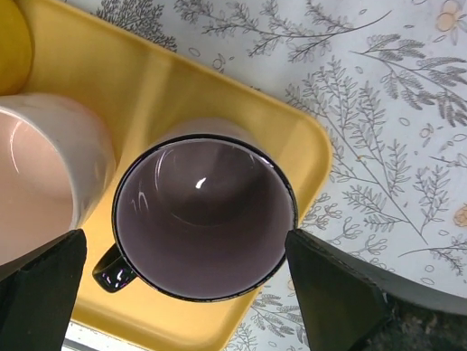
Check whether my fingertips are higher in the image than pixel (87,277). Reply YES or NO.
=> YES
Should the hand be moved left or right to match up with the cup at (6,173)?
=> left
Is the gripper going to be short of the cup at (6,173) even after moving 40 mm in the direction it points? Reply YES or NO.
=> YES
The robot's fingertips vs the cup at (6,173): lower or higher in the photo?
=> lower
